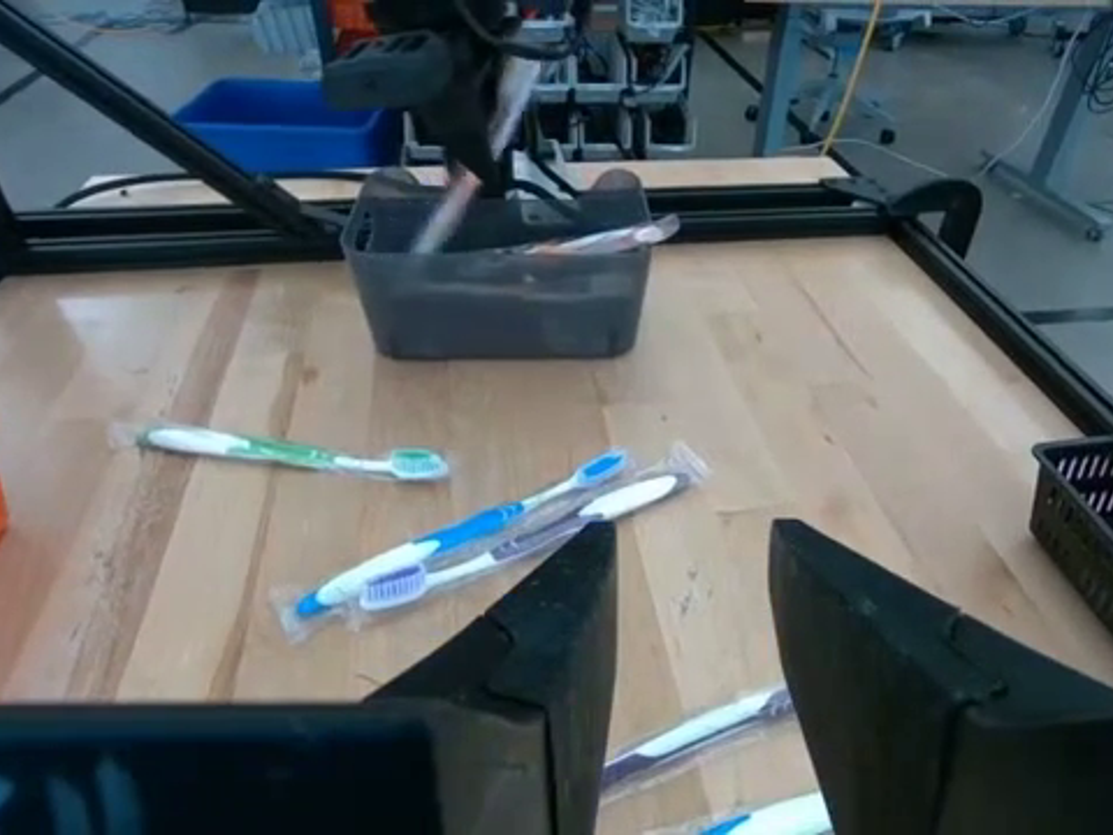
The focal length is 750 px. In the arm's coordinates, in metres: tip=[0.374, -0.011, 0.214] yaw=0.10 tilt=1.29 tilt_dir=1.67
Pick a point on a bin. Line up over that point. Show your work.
Bin: at (497, 291)
Going straight down, the gripper lands: below the picture
Offset right in the picture: about -0.085 m
Offset up in the picture: about 0.350 m
Picture right, in the arm's axes = (cos(yaw), sin(yaw)) = (cos(0.10), sin(0.10)) = (0.995, 0.100)
Picture up, in the arm's axes = (-sin(yaw), cos(yaw)) = (-0.100, 0.995)
Move = offset right * picture right + offset up * picture up = -0.085 * (0.995, 0.100) + 0.350 * (-0.100, 0.995) = (-0.120, 0.340) m
New position = tip + move = (0.374, -0.011) + (-0.120, 0.340) = (0.254, 0.329) m
Distance to move = sqrt((-0.120)^2 + 0.340^2) = 0.361 m
Lined up already (within 0.02 m)? 0.361 >= 0.02, so no
